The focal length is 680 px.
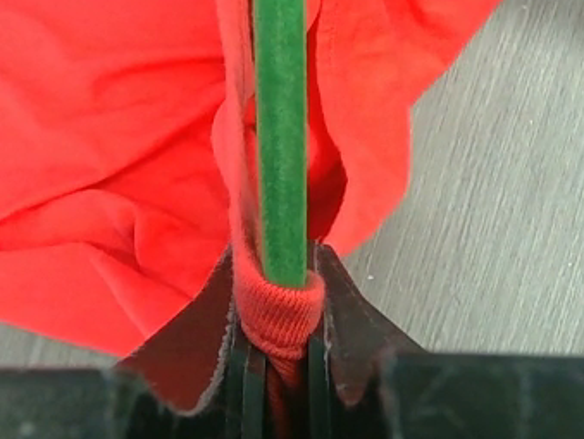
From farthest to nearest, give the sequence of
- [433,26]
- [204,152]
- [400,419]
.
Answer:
[204,152], [433,26], [400,419]

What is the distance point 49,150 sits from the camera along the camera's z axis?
1.569ft

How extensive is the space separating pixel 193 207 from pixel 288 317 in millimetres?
366

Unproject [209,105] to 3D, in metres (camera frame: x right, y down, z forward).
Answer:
(-0.056, -0.077, 0.454)

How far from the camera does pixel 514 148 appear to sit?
432 millimetres

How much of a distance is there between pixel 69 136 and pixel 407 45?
24.2 centimetres

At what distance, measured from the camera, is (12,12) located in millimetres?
494

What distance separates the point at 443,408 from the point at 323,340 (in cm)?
5.8

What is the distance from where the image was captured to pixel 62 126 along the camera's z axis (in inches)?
18.78

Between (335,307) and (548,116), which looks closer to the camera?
(335,307)

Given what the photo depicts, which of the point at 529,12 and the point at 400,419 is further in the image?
the point at 529,12

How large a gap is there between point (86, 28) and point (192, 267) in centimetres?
19.2

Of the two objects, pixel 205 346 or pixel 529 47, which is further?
pixel 529 47

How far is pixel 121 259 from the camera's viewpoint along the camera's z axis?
457 millimetres

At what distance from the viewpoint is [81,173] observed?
47.0cm

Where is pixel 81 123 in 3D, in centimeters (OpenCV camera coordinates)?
(-14.8, -6.8, 47.4)

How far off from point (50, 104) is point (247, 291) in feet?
1.392

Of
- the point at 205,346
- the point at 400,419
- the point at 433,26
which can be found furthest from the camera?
the point at 433,26

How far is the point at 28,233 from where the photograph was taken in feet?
1.565

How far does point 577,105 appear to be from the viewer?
42.6cm

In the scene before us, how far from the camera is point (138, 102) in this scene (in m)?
0.469

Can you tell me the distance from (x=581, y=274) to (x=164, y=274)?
0.265 meters

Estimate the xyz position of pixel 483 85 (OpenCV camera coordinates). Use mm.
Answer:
(125, -88, 437)
